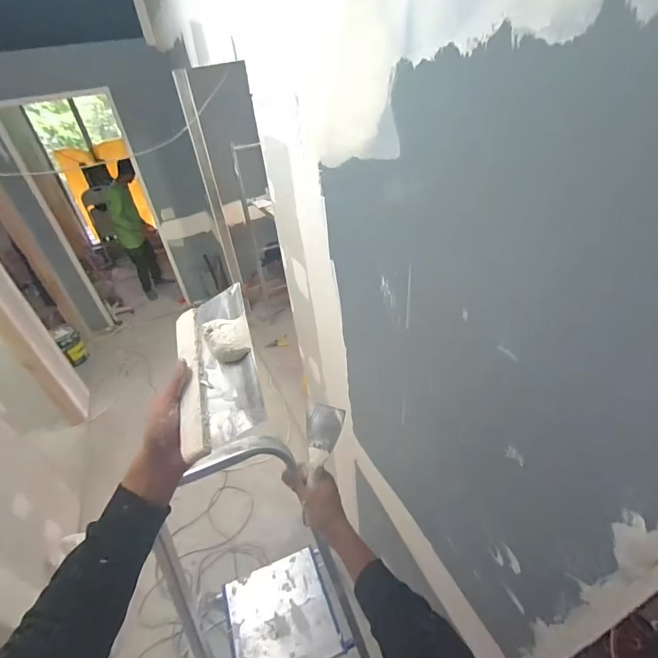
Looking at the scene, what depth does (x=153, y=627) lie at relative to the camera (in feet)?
5.133

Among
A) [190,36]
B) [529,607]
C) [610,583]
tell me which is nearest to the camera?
[610,583]

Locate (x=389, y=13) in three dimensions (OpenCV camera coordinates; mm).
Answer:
(79, -414, 480)

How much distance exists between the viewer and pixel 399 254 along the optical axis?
0.655m

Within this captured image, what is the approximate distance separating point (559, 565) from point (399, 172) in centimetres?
63.9

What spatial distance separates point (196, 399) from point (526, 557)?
1.977 ft

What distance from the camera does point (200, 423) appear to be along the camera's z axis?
17.37 inches

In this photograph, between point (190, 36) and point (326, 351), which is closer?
point (326, 351)

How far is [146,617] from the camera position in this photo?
63.04 inches

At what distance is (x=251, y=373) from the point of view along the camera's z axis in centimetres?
45.2

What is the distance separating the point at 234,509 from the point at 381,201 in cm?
192.7

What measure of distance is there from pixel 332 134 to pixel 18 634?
0.848 meters

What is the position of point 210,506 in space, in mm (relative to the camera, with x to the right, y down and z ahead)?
(-687, 1024, 2101)

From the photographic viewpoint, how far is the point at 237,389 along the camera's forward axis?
1.517 ft

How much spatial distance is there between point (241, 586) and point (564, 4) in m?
1.120

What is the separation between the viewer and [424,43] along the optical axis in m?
0.449

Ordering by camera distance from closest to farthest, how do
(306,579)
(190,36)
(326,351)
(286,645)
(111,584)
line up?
(111,584)
(286,645)
(306,579)
(326,351)
(190,36)

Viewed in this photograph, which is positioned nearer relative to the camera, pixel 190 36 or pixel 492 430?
pixel 492 430

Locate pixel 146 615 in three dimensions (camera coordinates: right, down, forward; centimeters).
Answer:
(-81.2, 127.0, 160.8)

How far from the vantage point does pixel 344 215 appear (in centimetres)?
80.9

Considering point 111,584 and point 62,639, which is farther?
point 111,584

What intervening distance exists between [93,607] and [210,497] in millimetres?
1940

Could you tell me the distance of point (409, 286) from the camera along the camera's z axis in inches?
26.20
